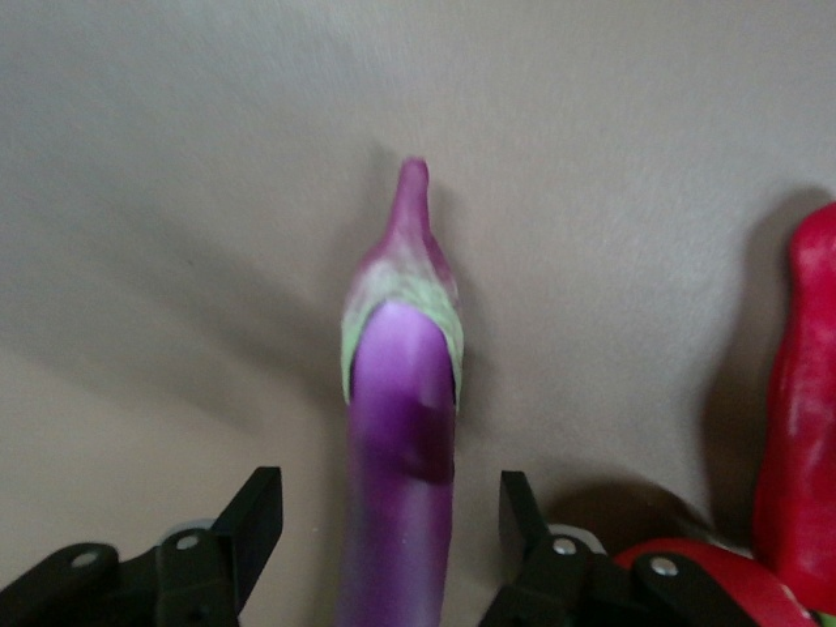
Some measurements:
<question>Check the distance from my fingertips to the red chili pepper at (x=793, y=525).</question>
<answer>That's about 131 mm.</answer>
